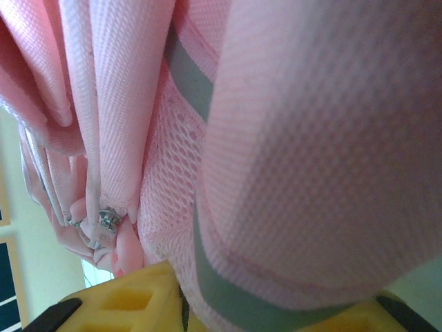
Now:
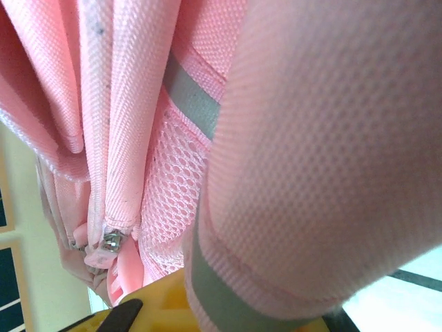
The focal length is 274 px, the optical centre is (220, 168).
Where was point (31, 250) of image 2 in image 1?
[27, 245]
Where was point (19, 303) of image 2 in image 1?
[15, 300]
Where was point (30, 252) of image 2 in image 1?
[26, 246]
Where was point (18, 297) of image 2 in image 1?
[14, 294]
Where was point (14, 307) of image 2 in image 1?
[11, 303]
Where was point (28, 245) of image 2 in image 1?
[24, 240]
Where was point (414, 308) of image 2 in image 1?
out of view
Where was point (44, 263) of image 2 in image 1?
[41, 258]
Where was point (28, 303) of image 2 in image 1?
[25, 300]
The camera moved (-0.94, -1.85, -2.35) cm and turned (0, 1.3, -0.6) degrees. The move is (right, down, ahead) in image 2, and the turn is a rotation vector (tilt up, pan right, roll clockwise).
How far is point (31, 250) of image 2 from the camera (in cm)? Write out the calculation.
In image 1: (27, 245)
Lens distortion: small
Without the rotation = (27, 245) rotated by (0, -1.3, 0.6) degrees = (17, 244)
Shift in x = 17 - 31 = -14 px
Pixels from centre = 17 - 220 = -203 px
Depth = (focal length · move right - pixels from centre · move ahead) / shift = (274 · (-0.94) - (-203) · (-2.35)) / (-14) = (-257.56 - 477.05) / (-14) = -734.61 / (-14) = 52.5 cm
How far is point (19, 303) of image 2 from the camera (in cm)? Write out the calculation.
In image 1: (15, 300)
Lens distortion: small
Without the rotation = (15, 300) rotated by (0, -1.3, 0.6) degrees = (4, 300)
Shift in x = 4 - 19 = -15 px
Pixels from centre = 4 - 220 = -216 px
Depth = (focal length · move right - pixels from centre · move ahead) / shift = (274 · (-0.94) - (-216) · (-2.35)) / (-15) = (-257.56 - 507.6) / (-15) = -765.16 / (-15) = 51.0 cm
